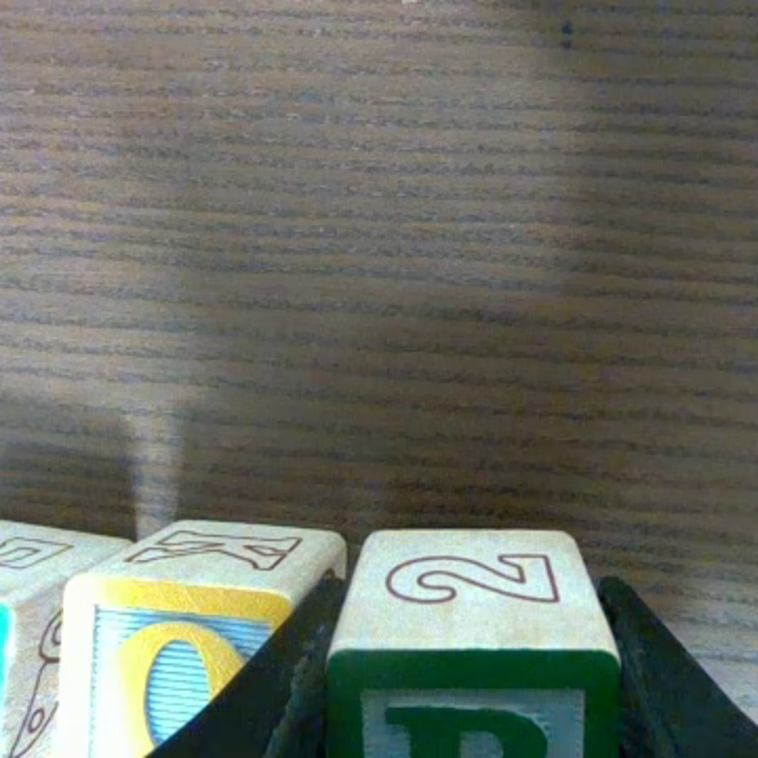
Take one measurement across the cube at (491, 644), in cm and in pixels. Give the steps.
True span ≈ 2.9 cm
Edges: (333, 644), (613, 644)
Apparent span = 613 - 333 = 280 px
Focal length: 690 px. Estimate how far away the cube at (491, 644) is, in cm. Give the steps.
Depth = focal length * true span / apparent span = 690 * 2.9 / 280 = 7.1 cm
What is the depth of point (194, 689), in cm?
8.6
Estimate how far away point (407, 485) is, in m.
0.112
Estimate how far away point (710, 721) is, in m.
0.062
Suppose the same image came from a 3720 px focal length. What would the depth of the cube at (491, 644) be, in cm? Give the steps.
Depth = focal length * true span / apparent span = 3720 * 2.9 / 280 = 38.5 cm
